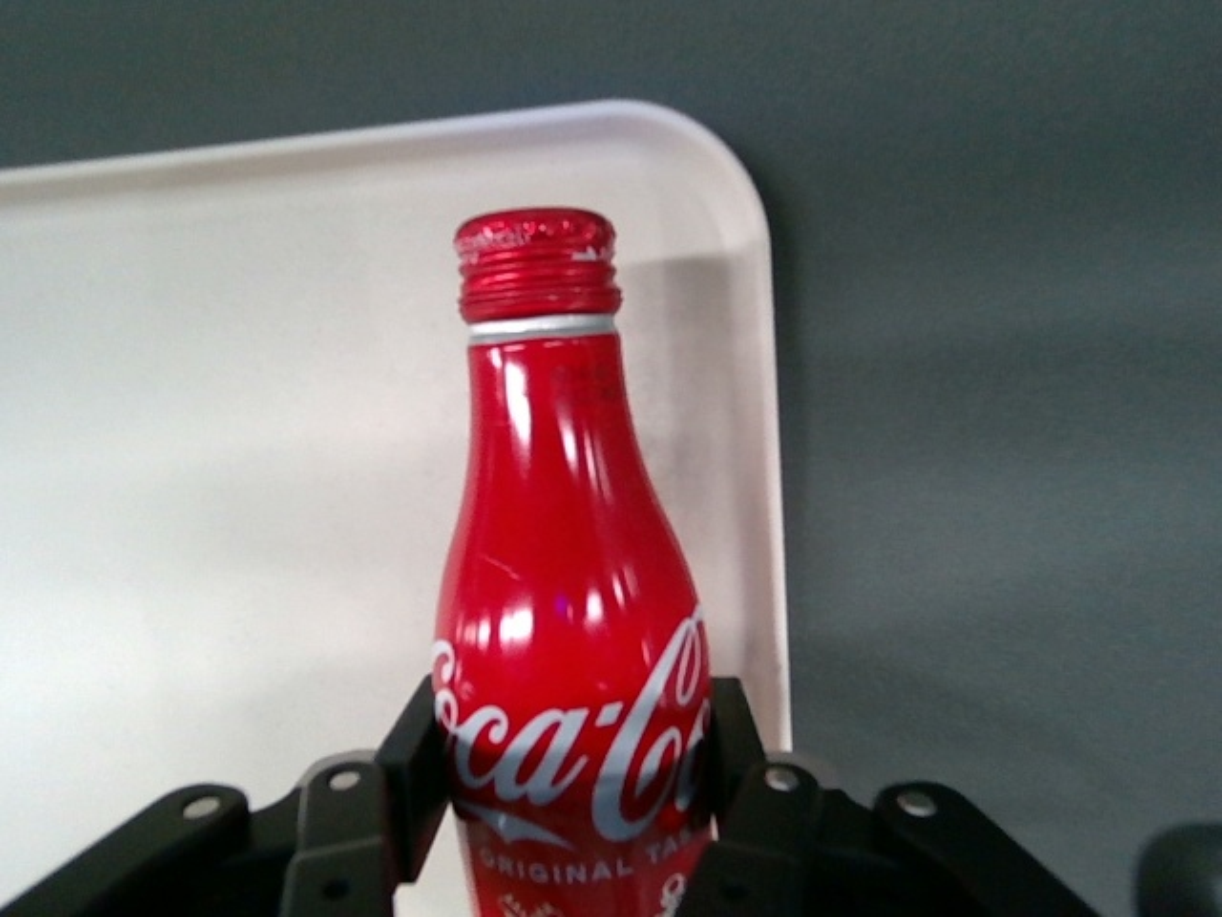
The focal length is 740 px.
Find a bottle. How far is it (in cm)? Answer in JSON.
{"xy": [569, 650], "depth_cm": 11.4}
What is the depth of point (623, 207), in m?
0.178
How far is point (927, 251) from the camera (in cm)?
17.3
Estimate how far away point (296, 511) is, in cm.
19.7
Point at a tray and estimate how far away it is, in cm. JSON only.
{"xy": [235, 335], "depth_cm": 19.3}
